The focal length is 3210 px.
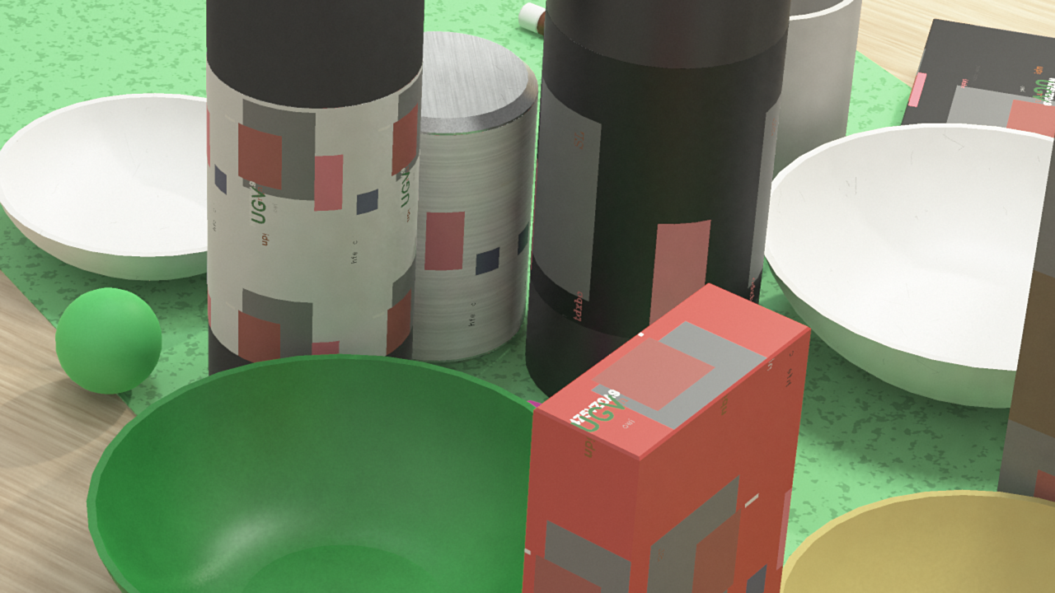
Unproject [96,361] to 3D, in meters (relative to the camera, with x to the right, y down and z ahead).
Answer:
(-0.159, 0.024, 1.186)

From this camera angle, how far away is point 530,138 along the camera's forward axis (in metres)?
1.204

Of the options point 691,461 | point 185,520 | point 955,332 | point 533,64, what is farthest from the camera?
point 533,64

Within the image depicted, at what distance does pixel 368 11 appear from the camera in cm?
108.4

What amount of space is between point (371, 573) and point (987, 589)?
8.45 inches

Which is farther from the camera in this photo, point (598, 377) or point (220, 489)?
point (220, 489)

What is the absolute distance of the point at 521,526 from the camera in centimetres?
111.9

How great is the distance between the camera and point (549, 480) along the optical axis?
0.938 metres

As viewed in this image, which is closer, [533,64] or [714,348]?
[714,348]

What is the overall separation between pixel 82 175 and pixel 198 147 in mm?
50

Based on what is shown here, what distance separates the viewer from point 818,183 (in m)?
1.292

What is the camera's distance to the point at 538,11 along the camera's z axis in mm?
1456

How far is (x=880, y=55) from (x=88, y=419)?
0.447 meters

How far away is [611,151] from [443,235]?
0.086m

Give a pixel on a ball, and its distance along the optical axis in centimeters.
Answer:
(108, 341), 118.4 centimeters

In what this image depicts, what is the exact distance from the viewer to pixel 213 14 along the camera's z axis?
1103 millimetres

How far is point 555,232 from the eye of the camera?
3.883 ft

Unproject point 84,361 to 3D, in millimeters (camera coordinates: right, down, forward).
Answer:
(-164, 24, 1187)
